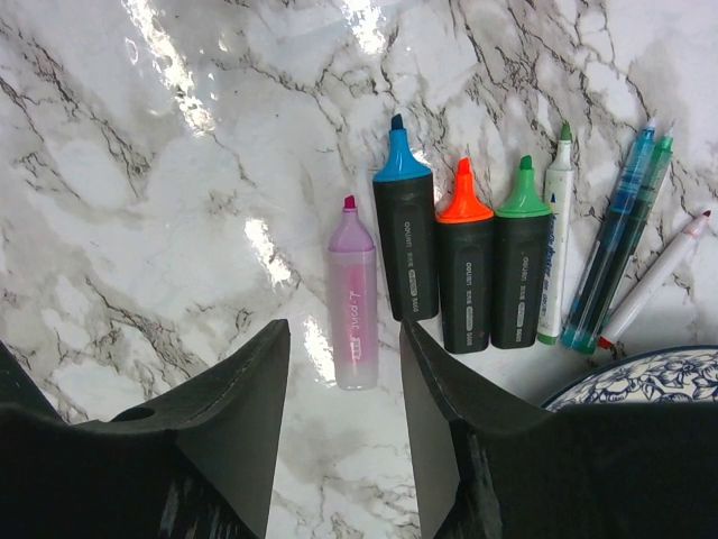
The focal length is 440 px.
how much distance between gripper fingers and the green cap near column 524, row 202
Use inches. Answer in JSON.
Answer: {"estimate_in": 4.3}
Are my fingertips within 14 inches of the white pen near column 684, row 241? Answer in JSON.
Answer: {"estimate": true}
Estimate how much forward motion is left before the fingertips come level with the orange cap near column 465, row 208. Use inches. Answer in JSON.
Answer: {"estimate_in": 2.8}
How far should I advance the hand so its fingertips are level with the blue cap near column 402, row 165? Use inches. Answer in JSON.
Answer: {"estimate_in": 3.1}
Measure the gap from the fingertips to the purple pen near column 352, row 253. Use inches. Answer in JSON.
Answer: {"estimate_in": 2.5}
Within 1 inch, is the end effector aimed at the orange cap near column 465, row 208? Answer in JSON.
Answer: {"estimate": false}
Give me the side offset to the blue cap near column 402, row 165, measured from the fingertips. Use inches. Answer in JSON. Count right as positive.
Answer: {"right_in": 1.0}
